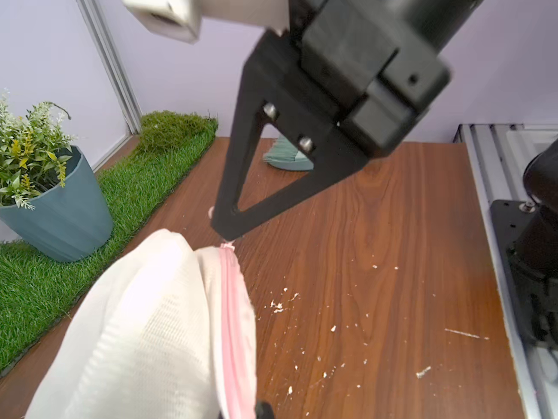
[request] Verify: the surface at (198, 209) has smaller depth from the camera than the surface at (107, 131). Answer yes or no.
[reply] yes
[request] Let me know the depth of the bag at (144, 343). Roughly is fine. Say it as you would aloud.
[reply] nine centimetres
[request] Camera-to-surface at (292, 302) range? Roughly is fine. Say it as you would aloud.
[reply] thirty-five centimetres
[request] I need to know if the surface at (125, 89) is closer than 30 centimetres to the camera. Answer yes or no.
[reply] no
[request] distance the bag at (144, 343) and the surface at (13, 77)
Roughly is fine. Say it as you would aloud.
[reply] fifty-eight centimetres
[request] need distance the surface at (125, 89) to the surface at (328, 27)
Roughly is fine. Say it as you would aloud.
[reply] sixty-eight centimetres
[request] Work out how far the surface at (13, 77) is from the camera's viewpoint. Roughly is fine. Say it as you would aloud.
[reply] forty-five centimetres
[request] In terms of distance from the camera, does the surface at (328, 27) exceed the surface at (174, 74)? Answer yes or no.
[reply] no
